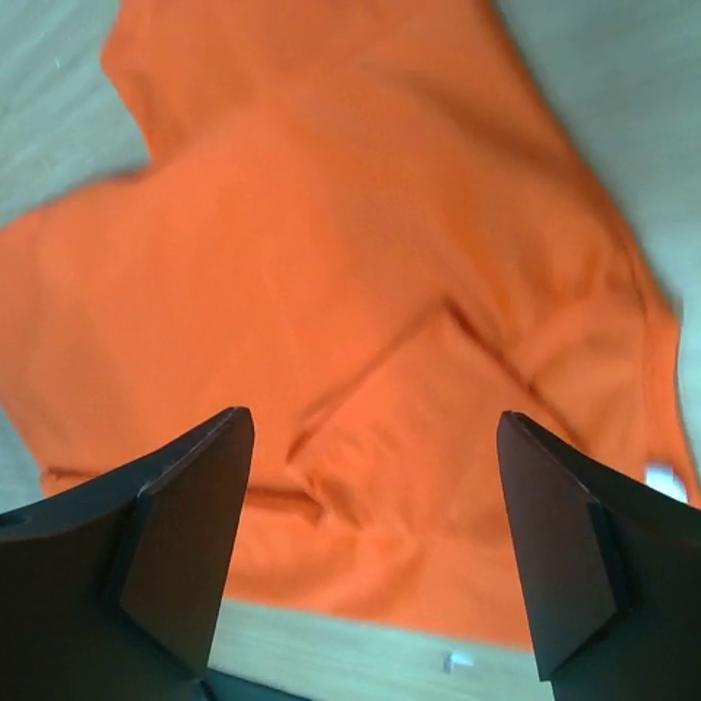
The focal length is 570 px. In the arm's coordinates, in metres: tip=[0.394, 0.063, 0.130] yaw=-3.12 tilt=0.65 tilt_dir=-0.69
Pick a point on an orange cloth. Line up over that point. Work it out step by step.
Orange cloth: at (365, 247)
Where the gripper would land: (511, 289)
Error right in the picture ≈ -0.070 m
Error up in the picture ≈ 0.007 m
Picture right, in the arm's axes = (cos(yaw), sin(yaw)) = (cos(-3.12), sin(-3.12)) = (-1.000, -0.022)
Picture up, in the arm's axes = (-sin(yaw), cos(yaw)) = (0.022, -1.000)
Move = error right * picture right + error up * picture up = -0.070 * (-1.000, -0.022) + 0.007 * (0.022, -1.000) = (0.070, -0.005) m
Goal = tip + move = (0.394, 0.063) + (0.070, -0.005) = (0.464, 0.058) m
Distance to move = sqrt(0.070^2 + (-0.005)^2) = 0.070 m
Lined up already (within 0.02 m)? 0.070 >= 0.02, so no
